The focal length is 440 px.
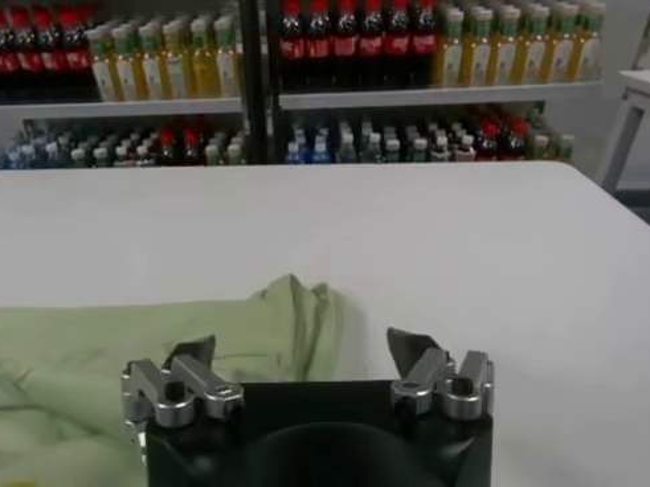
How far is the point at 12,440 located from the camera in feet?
0.87

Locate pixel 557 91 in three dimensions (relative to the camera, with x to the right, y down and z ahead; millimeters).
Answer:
(642, -419, 1261)

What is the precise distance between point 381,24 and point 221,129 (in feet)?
2.02

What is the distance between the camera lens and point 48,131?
148.9 cm

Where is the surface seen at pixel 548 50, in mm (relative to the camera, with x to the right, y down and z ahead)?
(602, -520, 1231)

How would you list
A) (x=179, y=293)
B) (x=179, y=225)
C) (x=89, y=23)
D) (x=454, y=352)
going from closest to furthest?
(x=454, y=352)
(x=179, y=293)
(x=179, y=225)
(x=89, y=23)

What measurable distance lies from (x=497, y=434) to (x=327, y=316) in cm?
14.7

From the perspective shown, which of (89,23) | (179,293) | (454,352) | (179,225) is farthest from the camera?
(89,23)

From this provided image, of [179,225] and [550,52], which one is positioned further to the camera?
[550,52]

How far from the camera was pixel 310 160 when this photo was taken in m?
1.37

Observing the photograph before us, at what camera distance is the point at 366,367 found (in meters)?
0.32

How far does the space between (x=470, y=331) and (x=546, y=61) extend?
116.4cm

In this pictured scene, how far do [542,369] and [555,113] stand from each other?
1.50m

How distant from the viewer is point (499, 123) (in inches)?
55.26

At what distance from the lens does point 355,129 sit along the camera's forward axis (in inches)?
57.71

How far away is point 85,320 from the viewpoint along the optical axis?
352mm

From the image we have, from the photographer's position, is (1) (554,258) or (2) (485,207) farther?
(2) (485,207)

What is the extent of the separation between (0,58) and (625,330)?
1.57 m

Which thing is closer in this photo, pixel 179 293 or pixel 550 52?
pixel 179 293

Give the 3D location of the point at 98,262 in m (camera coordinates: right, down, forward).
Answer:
(-0.228, 0.019, 0.424)

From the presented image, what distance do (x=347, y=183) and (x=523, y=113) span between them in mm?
1160

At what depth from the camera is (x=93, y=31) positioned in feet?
3.91

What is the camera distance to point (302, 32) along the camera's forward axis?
1.20m
